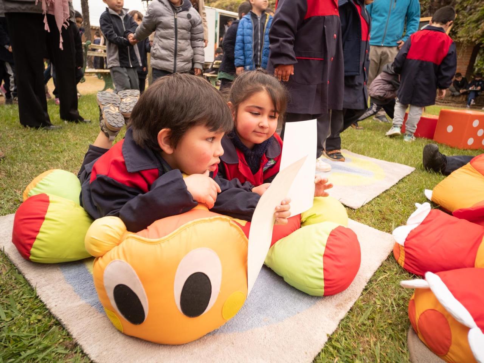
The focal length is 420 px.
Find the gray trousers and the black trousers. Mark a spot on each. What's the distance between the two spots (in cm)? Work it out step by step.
Gray trousers: at (410, 118), depth ≈ 377.9 cm
Black trousers: at (33, 67), depth ≈ 282.1 cm
Gap in the image plane ≈ 291.5 cm
Depth gap = 377.9 − 282.1 = 95.8 cm
Distance = √(gap in the image plane² + depth gap²) = √(291.5² + 95.8²) = 306.8 cm
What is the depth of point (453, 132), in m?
3.699
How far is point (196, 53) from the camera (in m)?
3.312
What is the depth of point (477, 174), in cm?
197.8
